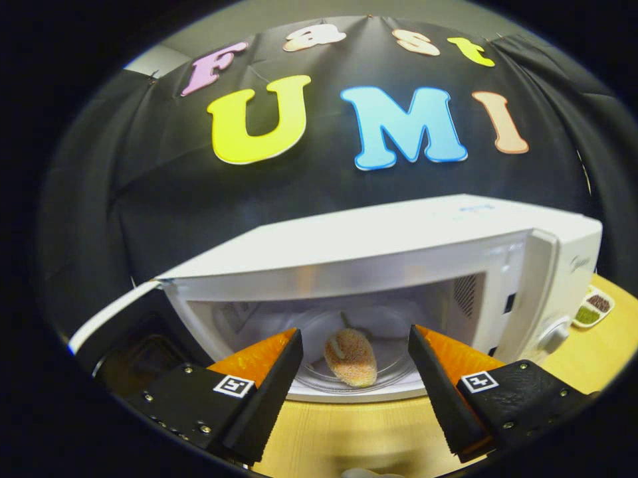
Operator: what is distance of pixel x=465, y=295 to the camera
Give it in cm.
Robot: 16.3
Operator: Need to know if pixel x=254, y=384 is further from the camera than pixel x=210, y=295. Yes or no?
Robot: No.
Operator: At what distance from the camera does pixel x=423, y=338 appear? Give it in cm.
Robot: 11.0
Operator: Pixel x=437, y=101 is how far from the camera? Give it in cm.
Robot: 45.4
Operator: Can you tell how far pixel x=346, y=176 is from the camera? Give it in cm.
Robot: 53.9
